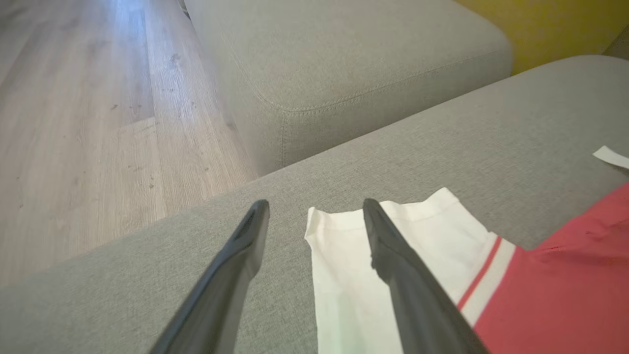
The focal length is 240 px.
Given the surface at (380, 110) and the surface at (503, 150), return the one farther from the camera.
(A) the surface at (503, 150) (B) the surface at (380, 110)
(B) the surface at (380, 110)
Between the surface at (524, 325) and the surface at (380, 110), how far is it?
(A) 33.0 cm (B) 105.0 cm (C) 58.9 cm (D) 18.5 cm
(A) 33.0 cm
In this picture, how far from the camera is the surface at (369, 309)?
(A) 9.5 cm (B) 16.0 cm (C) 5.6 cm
(B) 16.0 cm
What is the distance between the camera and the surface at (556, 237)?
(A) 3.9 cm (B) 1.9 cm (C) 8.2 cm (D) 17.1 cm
(D) 17.1 cm
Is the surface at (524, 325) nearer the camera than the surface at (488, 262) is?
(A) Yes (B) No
(A) Yes
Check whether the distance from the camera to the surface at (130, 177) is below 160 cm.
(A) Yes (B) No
(A) Yes
